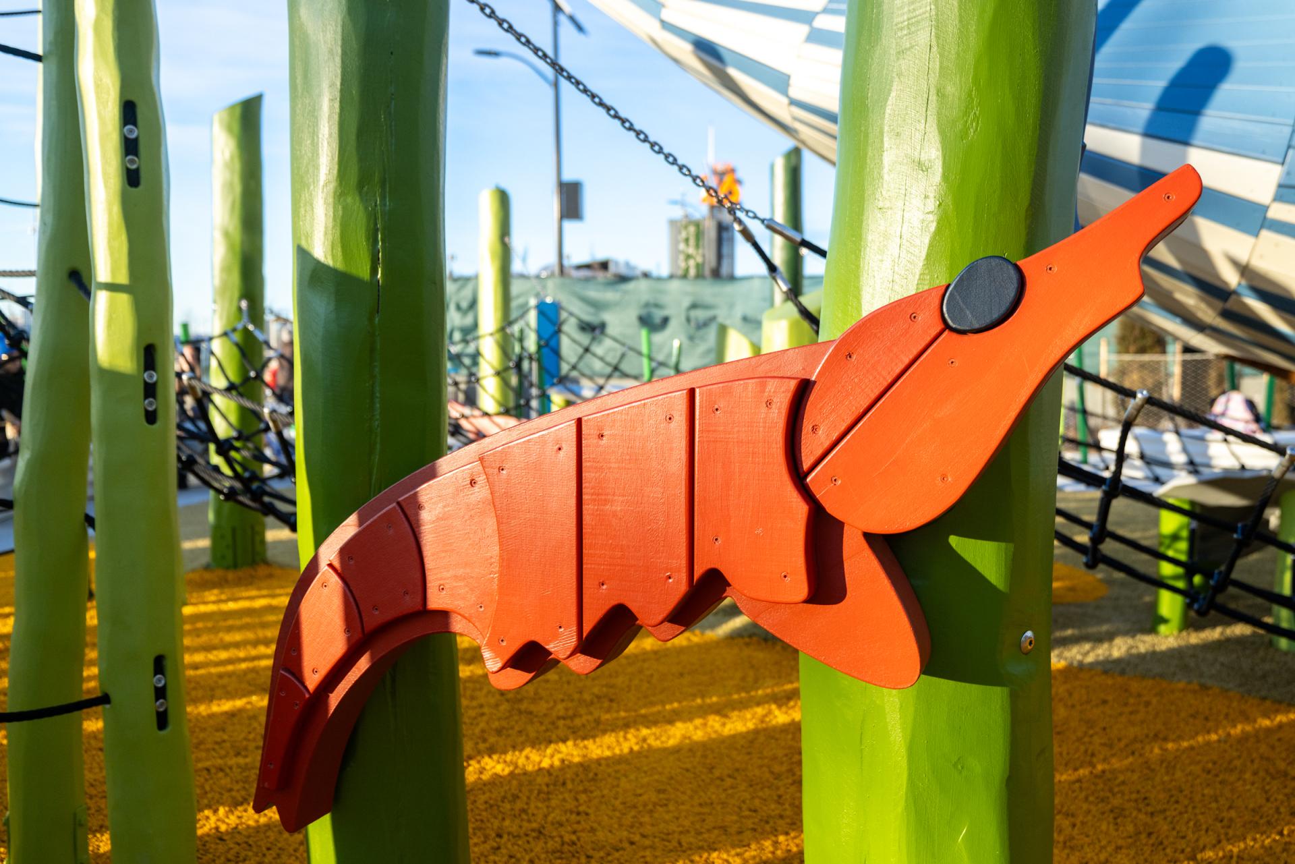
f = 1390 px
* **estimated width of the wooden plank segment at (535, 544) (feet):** 0.3
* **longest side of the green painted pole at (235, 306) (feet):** 5.3
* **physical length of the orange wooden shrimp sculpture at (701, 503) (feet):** 3.9
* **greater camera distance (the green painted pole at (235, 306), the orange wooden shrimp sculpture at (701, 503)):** green painted pole
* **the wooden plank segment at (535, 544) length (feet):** 0.9
